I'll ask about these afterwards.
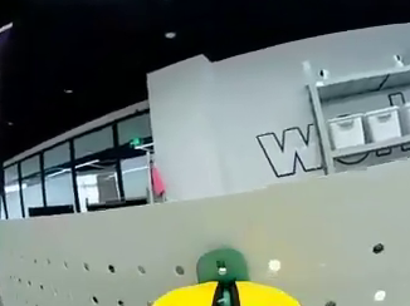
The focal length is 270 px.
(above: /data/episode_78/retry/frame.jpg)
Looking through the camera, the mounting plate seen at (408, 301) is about 0.09 m away.
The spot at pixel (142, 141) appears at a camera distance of 3.75 m.
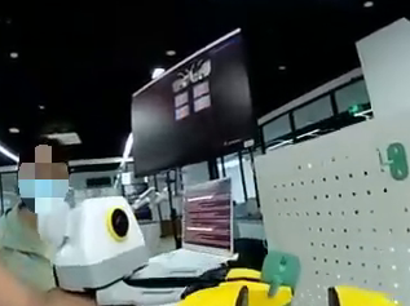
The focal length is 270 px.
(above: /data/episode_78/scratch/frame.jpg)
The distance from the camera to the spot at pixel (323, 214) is 0.37 m.
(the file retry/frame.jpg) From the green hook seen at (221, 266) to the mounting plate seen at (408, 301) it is 0.10 m.
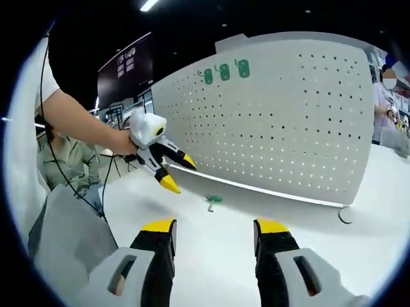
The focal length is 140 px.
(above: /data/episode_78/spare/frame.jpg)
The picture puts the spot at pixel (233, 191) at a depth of 0.37 m.
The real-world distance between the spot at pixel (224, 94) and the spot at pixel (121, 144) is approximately 0.28 m.
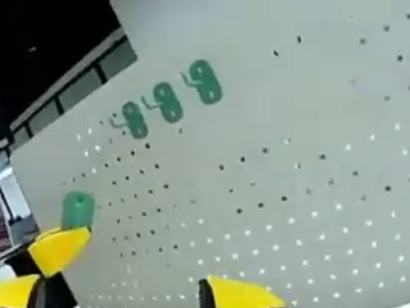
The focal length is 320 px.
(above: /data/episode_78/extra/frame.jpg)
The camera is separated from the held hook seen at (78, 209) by 0.23 m.
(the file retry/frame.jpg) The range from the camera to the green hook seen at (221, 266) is 0.12 m.
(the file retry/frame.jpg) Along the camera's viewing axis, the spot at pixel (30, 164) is 4.67 m out.
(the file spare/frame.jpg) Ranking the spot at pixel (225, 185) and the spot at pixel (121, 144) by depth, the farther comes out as the spot at pixel (225, 185).
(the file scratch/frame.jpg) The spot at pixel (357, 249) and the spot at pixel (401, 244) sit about 0.07 m from each other.
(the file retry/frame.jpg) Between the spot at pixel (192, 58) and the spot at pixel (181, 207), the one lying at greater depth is the spot at pixel (192, 58).
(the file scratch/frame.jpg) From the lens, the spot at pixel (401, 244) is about 0.25 m away.
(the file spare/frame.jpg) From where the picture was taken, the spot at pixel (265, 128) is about 0.28 m away.
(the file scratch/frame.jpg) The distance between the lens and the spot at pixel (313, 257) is 0.40 m.
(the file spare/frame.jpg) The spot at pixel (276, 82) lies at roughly 0.22 m from the camera.
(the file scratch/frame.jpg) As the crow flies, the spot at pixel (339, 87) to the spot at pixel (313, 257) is 3.91 m.
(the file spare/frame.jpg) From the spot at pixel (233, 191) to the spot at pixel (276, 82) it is 0.30 m.
